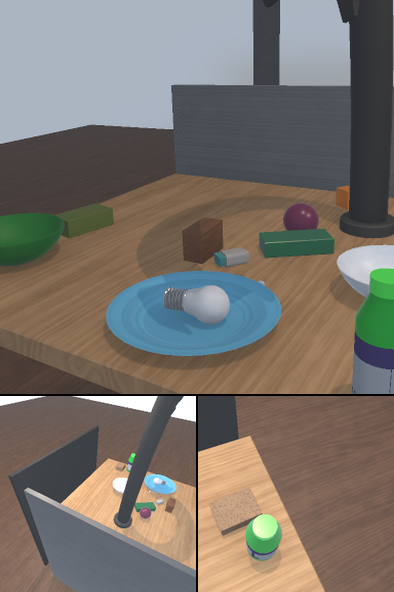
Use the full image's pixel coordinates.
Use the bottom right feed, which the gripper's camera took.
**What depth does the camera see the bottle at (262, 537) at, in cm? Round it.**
About 33 cm

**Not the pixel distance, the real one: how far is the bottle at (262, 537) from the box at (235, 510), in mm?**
About 122 mm

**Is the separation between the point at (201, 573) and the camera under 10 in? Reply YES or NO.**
NO

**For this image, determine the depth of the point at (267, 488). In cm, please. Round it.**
About 49 cm

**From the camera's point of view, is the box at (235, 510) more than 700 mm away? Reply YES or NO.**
NO

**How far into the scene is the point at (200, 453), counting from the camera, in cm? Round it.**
About 50 cm

